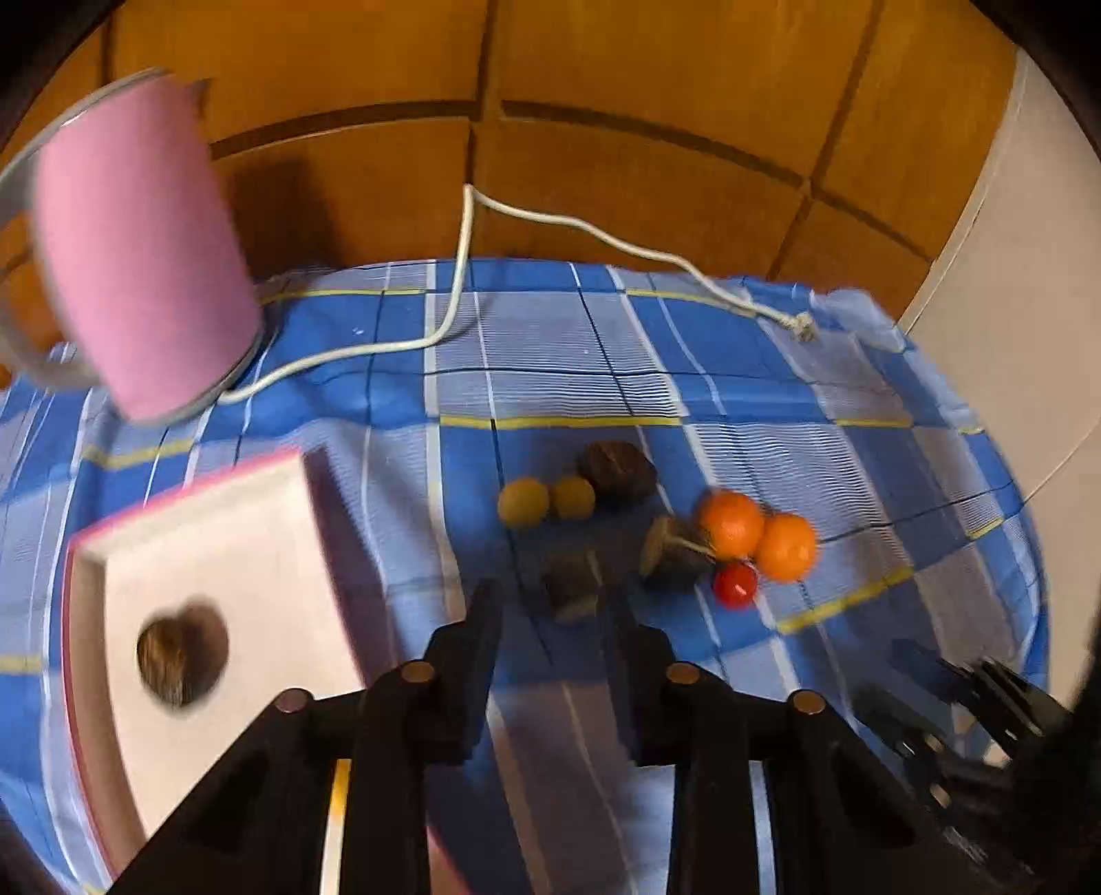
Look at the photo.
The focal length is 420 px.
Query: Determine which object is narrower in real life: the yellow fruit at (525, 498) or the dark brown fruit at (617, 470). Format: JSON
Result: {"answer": "yellow fruit"}
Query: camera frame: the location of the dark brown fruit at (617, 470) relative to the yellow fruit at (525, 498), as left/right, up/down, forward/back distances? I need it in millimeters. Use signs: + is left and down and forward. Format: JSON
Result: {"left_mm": -49, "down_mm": -14, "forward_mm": 20}
